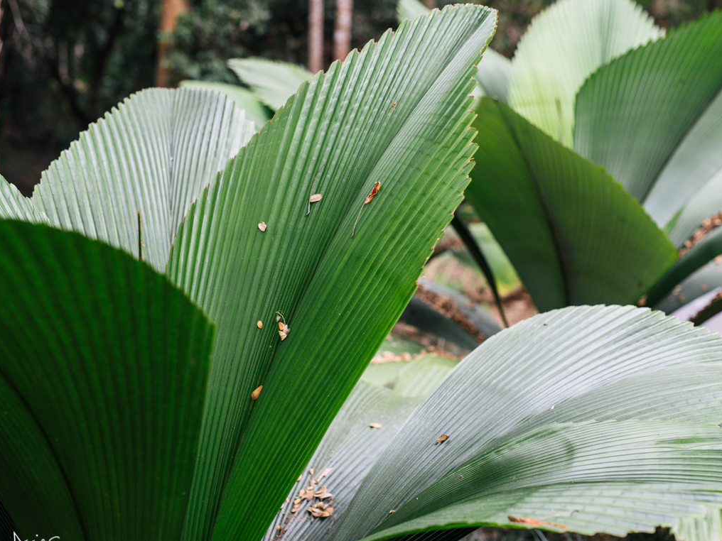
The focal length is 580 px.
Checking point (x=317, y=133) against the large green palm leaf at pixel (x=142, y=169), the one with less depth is point (x=317, y=133).
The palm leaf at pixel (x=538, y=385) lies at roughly nine hundred forty-nine millimetres from the camera.
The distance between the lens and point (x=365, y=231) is seven hundred seventy-three millimetres.
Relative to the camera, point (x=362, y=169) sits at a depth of seven hundred ninety-three millimetres.
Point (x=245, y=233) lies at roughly seven hundred seventy-two millimetres from the camera.
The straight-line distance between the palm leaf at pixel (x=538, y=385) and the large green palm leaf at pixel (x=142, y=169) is seven hundred eighty-six millimetres.
